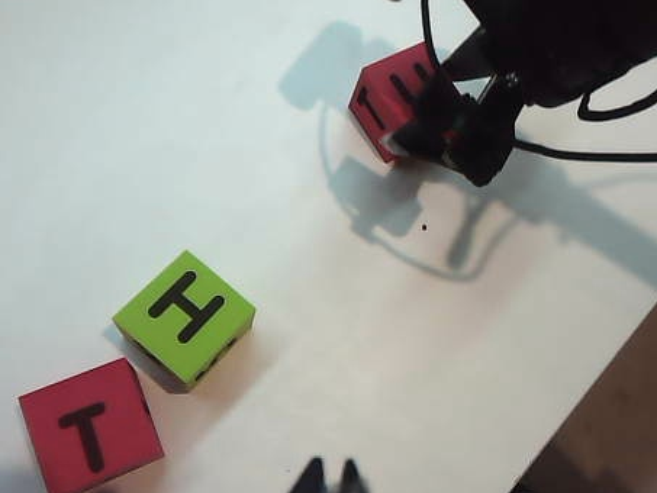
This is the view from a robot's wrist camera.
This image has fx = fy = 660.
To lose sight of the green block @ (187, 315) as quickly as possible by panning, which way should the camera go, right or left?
Right
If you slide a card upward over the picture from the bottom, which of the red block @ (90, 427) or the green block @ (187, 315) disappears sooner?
The red block
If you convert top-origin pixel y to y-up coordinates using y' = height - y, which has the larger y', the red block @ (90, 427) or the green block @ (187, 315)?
The green block
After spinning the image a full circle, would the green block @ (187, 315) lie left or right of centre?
Left
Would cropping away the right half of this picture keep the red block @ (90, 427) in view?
Yes
